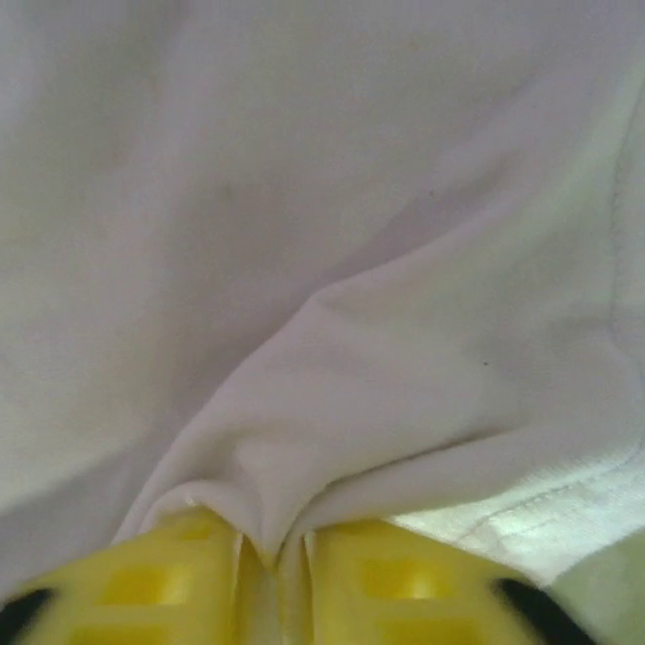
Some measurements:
What lateral offset separates the cloth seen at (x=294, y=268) from the gripper's fingertips? I need it in m. Number only. Count right as positive. -> 0.004
how far away is the cloth from the camera in this shot
I need it in m. Number only. -> 0.095
